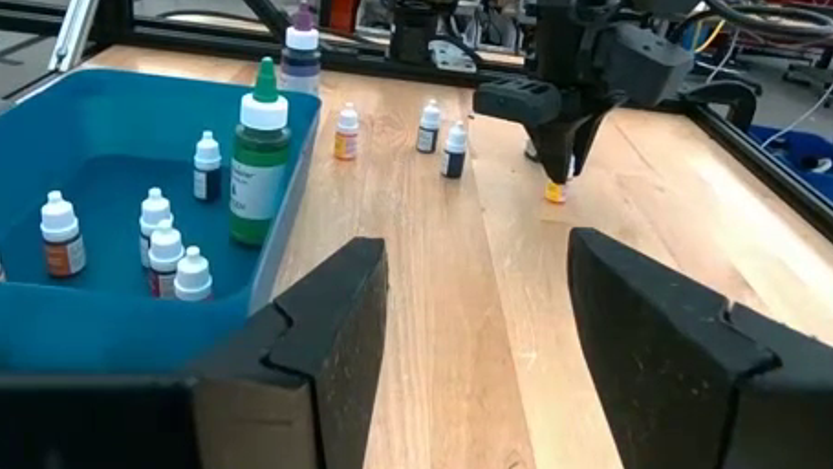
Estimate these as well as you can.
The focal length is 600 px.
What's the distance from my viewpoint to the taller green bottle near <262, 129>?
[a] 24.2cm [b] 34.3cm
b

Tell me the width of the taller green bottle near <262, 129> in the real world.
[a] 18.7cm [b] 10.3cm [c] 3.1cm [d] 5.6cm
c

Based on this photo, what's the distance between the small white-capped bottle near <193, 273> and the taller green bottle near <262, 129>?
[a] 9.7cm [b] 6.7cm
a

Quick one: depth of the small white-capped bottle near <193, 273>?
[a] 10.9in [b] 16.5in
a

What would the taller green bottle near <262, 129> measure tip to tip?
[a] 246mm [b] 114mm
b

